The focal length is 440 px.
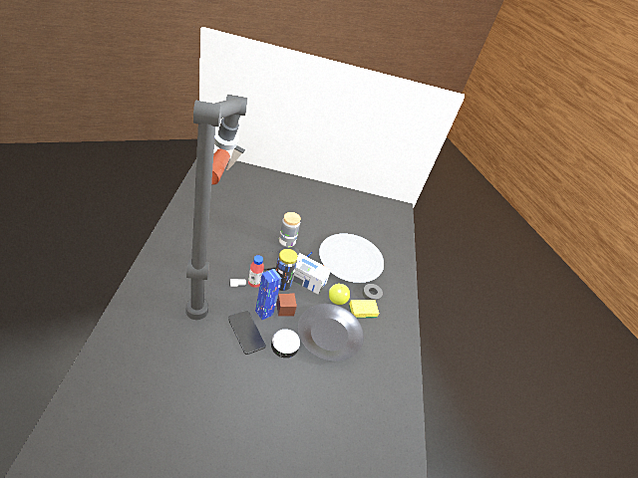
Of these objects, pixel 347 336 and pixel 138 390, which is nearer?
pixel 138 390

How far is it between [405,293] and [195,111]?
3.263ft

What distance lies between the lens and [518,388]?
2543mm

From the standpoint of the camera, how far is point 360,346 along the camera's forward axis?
4.578 ft

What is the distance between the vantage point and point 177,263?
1509 millimetres

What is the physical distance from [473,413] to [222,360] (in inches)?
64.84

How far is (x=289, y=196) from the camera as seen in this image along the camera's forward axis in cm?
188.7

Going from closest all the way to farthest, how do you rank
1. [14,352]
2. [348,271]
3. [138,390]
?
[138,390] < [348,271] < [14,352]

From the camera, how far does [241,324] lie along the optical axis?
1.380 meters

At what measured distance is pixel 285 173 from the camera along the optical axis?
6.553 ft

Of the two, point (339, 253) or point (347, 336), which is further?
point (339, 253)

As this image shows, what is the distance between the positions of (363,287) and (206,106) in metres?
0.876

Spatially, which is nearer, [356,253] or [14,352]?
[356,253]

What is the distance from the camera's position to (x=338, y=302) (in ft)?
4.881

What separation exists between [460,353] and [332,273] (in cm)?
142.0

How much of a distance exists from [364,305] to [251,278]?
39.0 centimetres

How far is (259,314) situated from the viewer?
1.414m

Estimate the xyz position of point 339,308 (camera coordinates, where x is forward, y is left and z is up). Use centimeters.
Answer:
(148.8, -6.8, -23.2)

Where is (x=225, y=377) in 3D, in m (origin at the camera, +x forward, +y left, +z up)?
(1.253, 0.263, -0.392)

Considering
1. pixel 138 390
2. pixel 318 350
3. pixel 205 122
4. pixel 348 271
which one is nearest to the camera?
pixel 205 122

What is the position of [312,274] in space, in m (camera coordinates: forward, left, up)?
(1.499, 0.022, -0.119)

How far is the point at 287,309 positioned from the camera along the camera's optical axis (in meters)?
1.419

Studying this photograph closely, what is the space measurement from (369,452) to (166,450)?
0.518m
